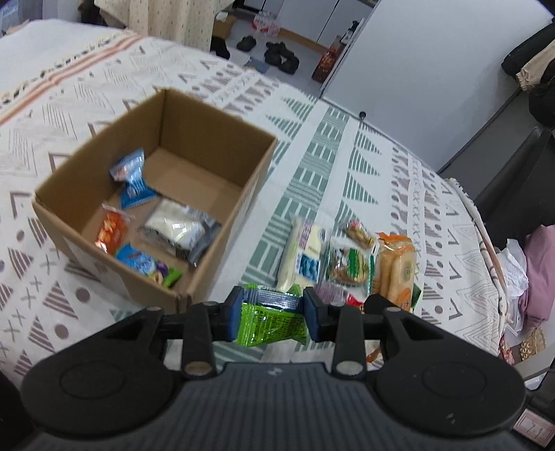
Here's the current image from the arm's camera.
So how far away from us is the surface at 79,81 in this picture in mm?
351
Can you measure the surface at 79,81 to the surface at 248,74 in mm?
391
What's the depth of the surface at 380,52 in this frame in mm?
1071
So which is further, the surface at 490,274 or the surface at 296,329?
surface at 490,274
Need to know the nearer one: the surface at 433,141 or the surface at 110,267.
surface at 110,267
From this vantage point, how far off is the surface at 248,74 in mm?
525
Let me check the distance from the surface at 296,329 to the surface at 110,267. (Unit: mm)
125
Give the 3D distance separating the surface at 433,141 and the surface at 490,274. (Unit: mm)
1255
